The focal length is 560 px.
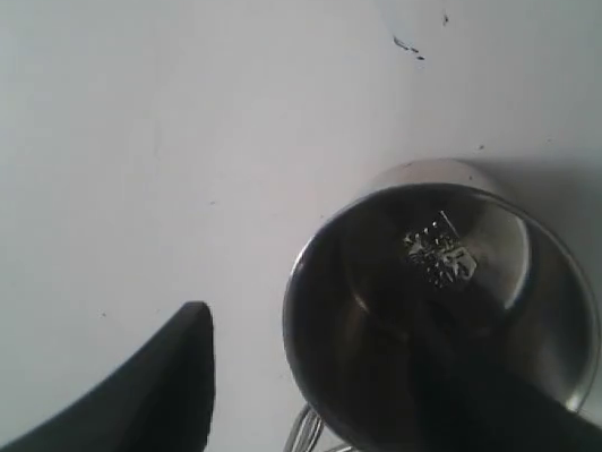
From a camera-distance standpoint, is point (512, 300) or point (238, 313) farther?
point (238, 313)

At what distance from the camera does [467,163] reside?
216mm

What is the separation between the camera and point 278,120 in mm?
230

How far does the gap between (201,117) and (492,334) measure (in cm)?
14.6

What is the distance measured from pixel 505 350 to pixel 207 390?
5.10 inches

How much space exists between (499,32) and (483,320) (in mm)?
109

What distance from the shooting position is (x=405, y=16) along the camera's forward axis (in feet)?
0.690

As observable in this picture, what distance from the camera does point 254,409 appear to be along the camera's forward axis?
0.257 metres

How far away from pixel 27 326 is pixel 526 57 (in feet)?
0.829

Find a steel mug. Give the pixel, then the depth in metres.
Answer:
(441, 288), 0.219 metres

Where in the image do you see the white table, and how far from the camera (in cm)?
(169,116), 24.0 cm

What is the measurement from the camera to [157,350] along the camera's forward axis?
3.75 inches

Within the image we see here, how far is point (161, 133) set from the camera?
0.796 ft

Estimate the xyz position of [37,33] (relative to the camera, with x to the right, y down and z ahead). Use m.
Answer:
(-0.118, -0.086, 0.247)

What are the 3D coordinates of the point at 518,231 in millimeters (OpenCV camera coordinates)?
(81, 2, 209)

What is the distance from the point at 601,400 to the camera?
0.221 metres

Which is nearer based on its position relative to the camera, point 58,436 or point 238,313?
point 58,436

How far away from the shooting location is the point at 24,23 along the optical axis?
0.814 feet

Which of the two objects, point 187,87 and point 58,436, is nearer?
point 58,436
